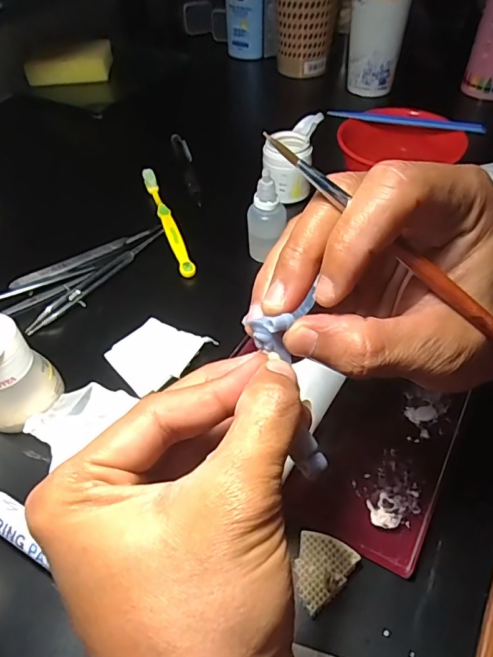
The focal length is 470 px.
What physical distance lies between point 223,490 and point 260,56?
2.375 feet

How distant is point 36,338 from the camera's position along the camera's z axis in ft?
1.14

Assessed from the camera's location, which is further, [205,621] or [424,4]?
[424,4]

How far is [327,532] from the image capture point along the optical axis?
23.6 centimetres

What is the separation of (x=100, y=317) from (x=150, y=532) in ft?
0.83

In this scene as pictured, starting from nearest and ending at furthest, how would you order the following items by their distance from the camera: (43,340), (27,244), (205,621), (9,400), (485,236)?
(205,621)
(485,236)
(9,400)
(43,340)
(27,244)

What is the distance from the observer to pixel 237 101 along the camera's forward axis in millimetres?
747

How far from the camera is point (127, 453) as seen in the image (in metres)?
0.15

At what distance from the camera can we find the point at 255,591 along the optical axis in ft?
0.40

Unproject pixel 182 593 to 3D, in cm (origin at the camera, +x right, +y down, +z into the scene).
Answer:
(-1.7, 6.9, 12.0)

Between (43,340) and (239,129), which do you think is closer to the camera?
(43,340)

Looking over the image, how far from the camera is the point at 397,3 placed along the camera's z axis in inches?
20.84

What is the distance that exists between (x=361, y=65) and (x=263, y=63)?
19.1 cm

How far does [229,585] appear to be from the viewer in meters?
0.12

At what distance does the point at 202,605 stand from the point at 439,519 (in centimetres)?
25.5

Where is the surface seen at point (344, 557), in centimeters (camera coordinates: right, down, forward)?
(4.8, 11.3, 22.6)

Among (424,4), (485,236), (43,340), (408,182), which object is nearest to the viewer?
(408,182)

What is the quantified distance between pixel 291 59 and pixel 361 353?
60.1cm

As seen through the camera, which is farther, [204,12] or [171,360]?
[204,12]

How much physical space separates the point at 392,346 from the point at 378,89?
538 millimetres

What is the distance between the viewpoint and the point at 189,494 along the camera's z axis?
0.445 ft

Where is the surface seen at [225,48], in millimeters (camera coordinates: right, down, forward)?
(-32, -428, 737)

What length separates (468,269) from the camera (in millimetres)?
177
